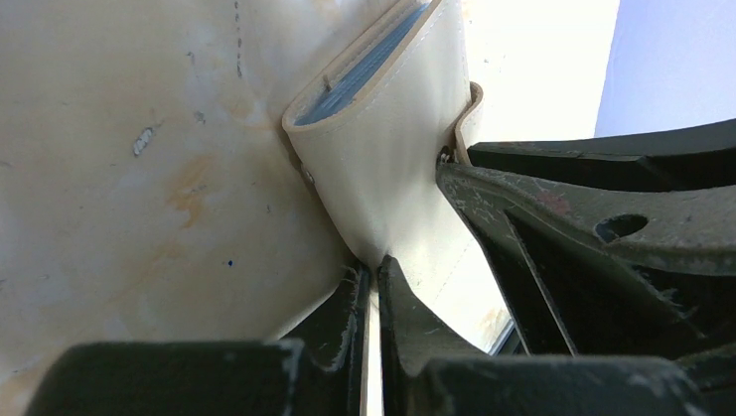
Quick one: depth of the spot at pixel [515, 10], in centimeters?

Maybe 21.9 centimeters.

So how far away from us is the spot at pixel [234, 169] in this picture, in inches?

About 4.0 inches from the camera.

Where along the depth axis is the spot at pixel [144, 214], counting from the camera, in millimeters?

It's 85 millimeters away.

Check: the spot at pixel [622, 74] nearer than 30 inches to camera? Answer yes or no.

Yes.

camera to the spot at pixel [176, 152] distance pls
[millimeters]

It's 88 millimeters away.

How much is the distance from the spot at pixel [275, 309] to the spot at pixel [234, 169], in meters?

About 0.045 meters apart.

